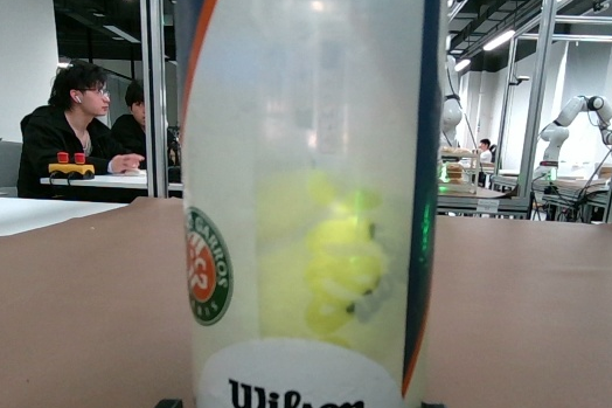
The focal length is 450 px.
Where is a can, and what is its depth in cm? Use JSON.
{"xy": [310, 74], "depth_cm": 9.7}
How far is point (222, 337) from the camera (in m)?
0.12
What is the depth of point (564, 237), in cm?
89.1
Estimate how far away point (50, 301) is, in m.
0.43
